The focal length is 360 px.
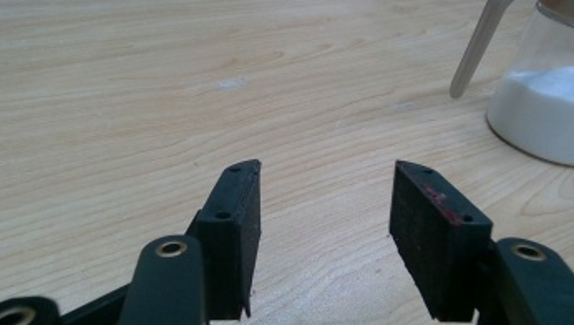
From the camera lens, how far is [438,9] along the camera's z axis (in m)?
0.438

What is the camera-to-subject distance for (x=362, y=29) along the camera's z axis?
1.215ft

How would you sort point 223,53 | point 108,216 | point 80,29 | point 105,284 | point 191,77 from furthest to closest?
1. point 80,29
2. point 223,53
3. point 191,77
4. point 108,216
5. point 105,284

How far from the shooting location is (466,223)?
0.227ft

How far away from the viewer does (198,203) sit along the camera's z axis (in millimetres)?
178

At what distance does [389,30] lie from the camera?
0.371 m

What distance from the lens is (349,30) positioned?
0.366m

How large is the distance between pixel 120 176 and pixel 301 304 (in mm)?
116

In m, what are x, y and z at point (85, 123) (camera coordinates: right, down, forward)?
(-0.125, -0.024, 0.225)

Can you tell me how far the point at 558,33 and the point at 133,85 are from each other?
0.264 m

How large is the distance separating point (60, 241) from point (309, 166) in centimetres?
12.4

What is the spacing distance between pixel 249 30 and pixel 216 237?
316 millimetres

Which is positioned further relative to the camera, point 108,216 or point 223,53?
point 223,53

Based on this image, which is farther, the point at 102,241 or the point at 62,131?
the point at 62,131

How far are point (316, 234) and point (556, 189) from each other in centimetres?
13.9

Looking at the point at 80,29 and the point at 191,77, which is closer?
the point at 191,77

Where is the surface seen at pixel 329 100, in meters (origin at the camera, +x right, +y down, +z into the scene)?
(0.030, -0.044, 0.258)

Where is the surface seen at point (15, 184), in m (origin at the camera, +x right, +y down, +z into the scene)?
(-0.137, 0.011, 0.182)

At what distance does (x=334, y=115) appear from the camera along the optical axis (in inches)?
9.61

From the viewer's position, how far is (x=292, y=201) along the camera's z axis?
181 millimetres

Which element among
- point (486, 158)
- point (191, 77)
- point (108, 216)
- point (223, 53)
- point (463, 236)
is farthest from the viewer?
point (223, 53)

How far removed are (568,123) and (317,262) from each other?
0.163 meters

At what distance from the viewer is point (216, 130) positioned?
225 millimetres
